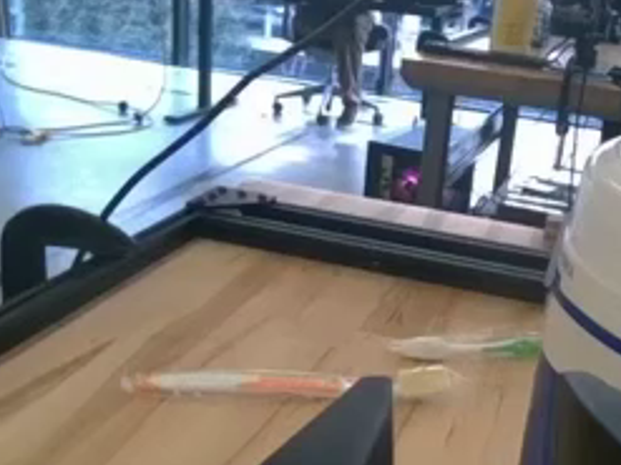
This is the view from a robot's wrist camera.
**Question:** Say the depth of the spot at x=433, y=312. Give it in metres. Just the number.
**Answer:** 0.60

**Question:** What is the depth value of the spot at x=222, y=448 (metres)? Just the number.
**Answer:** 0.43

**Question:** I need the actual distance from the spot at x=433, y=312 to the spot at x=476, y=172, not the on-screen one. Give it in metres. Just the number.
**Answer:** 2.34

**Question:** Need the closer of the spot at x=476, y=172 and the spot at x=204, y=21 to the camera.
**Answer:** spot at x=476, y=172

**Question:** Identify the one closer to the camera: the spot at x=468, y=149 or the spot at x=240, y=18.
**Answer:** spot at x=468, y=149

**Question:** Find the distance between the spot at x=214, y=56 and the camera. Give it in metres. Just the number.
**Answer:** 4.80

